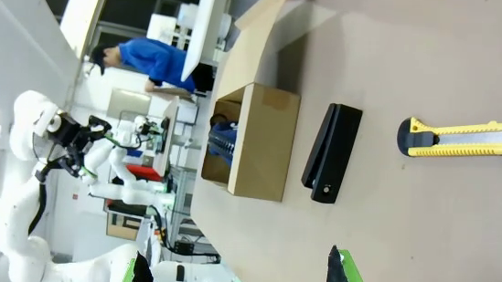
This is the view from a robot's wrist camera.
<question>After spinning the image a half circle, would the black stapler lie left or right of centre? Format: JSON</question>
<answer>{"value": "left"}</answer>
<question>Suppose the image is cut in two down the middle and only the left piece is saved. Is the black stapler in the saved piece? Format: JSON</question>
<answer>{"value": "no"}</answer>
